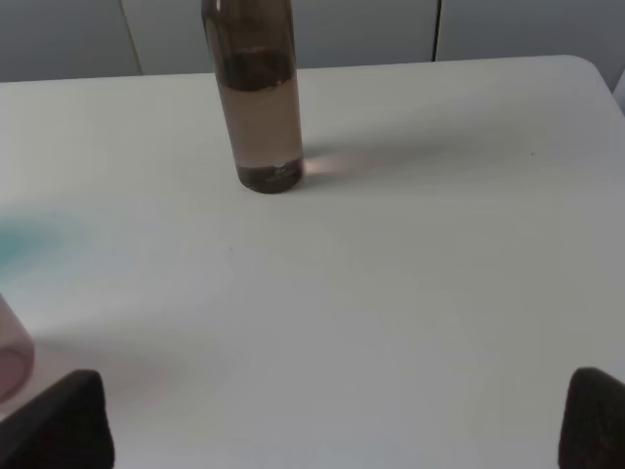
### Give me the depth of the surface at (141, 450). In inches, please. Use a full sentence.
The estimated depth of the surface at (141, 450) from the camera is 15.0 in.

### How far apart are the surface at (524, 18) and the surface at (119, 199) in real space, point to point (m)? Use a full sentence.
The surface at (119, 199) lies at a distance from the surface at (524, 18) of about 0.554 m.

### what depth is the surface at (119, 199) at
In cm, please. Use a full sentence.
The surface at (119, 199) appears at a camera distance of 54.4 cm.

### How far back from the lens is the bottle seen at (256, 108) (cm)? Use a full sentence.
Along the camera's viewing axis, the bottle seen at (256, 108) is 47.8 cm out.

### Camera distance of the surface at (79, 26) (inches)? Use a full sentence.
The surface at (79, 26) lies at roughly 31.1 in from the camera.

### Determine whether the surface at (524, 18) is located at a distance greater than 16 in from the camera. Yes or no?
Yes

